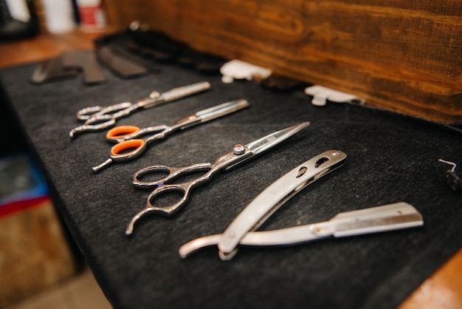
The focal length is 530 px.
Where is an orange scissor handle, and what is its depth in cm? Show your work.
Location: (121, 131)
Edges: (105, 135), (139, 128)
Span in pixels = sqrt((139 - 105)^2 + (135 - 128)^2) = 35 px
Real span ≈ 3.0 cm
Depth = focal length * real span / span in pixels = 530 * 3.0 / 35 = 45.4 cm
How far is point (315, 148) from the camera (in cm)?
42.2
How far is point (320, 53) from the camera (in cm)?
52.3
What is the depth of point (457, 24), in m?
0.405
